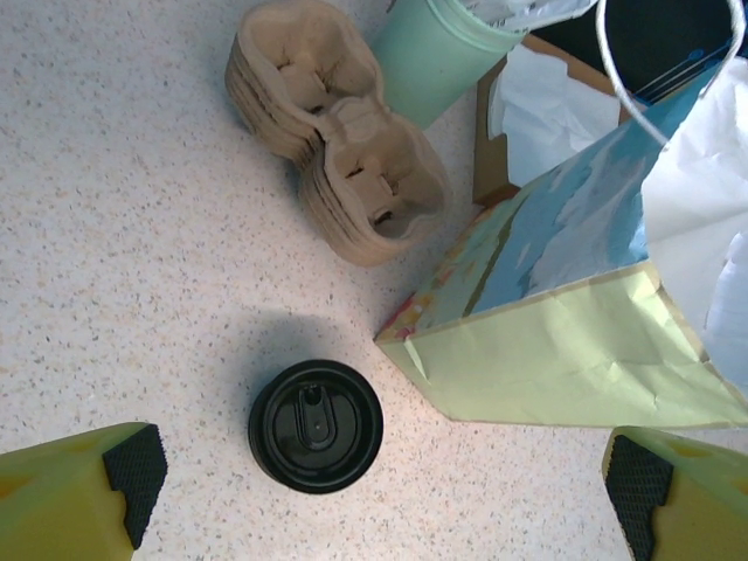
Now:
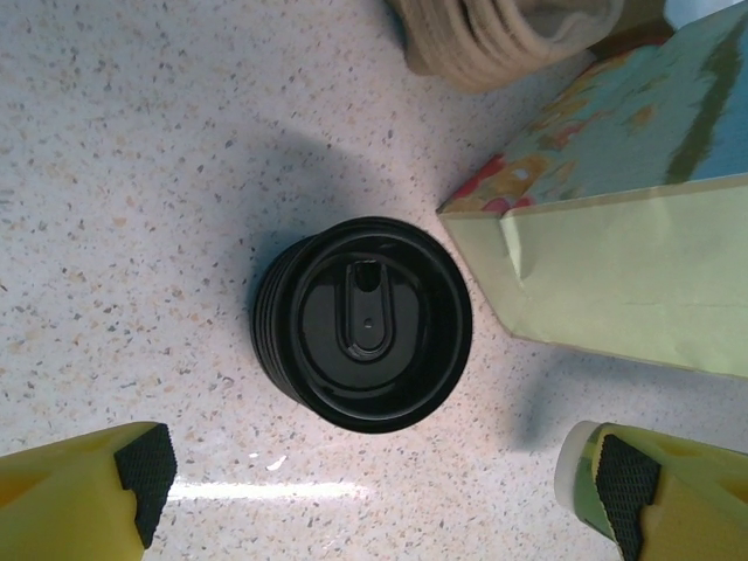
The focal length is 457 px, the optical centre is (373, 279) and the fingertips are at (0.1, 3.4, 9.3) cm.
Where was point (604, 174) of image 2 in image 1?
[446, 310]
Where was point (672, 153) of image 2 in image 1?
[470, 296]
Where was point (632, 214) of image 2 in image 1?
[458, 334]
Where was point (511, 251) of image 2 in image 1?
[415, 362]
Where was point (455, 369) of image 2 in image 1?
[373, 447]
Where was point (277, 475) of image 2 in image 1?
[280, 543]
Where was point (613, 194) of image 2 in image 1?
[445, 323]
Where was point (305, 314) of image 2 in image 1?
[277, 424]
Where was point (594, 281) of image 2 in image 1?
[460, 376]
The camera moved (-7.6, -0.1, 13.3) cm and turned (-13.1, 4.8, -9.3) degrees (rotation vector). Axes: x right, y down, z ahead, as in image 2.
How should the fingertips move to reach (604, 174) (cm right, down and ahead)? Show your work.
In image 1: (446, 310)
Lens distortion: small
With the camera's turn undone = (446, 310) rotated by (13.1, -4.8, 9.3) degrees = (410, 214)
Parallax in x = 410 - 604 = -194 px
Pixels from centre = 410 - 373 = 37 px
Depth = (focal length · move right - pixels from centre · move ahead) / parallax = (457 · (-7.6) - 37 · 13.3) / (-194) = (-3473.2 - 492.1) / (-194) = -3965.3 / (-194) = 20.4 cm
Right of the camera = (x - centre x) · depth / focal length = (604 - 373) · 20.4 / 457 = 10.3 cm
Down from the camera = (y - centre y) · depth / focal length = (174 - 279) · 20.4 / 457 = -4.7 cm
Offset = (right, down, depth) - fingertips = (10.3, -4.7, 20.4) - (0.1, 3.4, 9.3) = (10.2, -8.1, 11.1) cm
If I closed now, would that point be between the fingertips? no
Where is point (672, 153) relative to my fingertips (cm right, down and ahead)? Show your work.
In image 1: (470, 296)
Lens distortion: small
With the camera's turn undone = (470, 296) rotated by (13.1, -4.8, 9.3) degrees = (436, 204)
Parallax in x = 436 - 672 = -236 px
Pixels from centre = 436 - 373 = 63 px
Depth = (focal length · move right - pixels from centre · move ahead) / parallax = (457 · (-7.6) - 63 · 13.3) / (-236) = (-3473.2 - 837.9) / (-236) = -4311.1 / (-236) = 18.3 cm
Right of the camera = (x - centre x) · depth / focal length = (672 - 373) · 18.3 / 457 = 12.0 cm
Down from the camera = (y - centre y) · depth / focal length = (153 - 279) · 18.3 / 457 = -5.0 cm
Offset = (right, down, depth) - fingertips = (12.0, -5.0, 18.3) - (0.1, 3.4, 9.3) = (11.9, -8.4, 9.0) cm
If I closed now, would that point be between the fingertips? no
